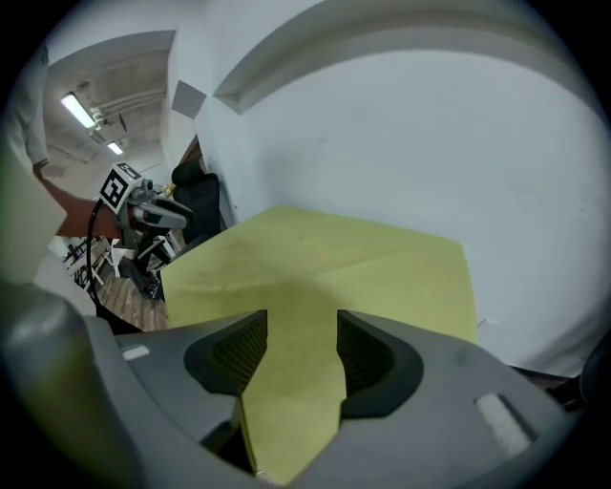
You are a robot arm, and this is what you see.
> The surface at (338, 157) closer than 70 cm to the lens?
Yes
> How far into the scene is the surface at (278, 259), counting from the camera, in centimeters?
37.1 cm
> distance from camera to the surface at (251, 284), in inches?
12.1 in
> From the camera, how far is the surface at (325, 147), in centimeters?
51.1 cm
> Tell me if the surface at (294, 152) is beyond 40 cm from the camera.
Yes
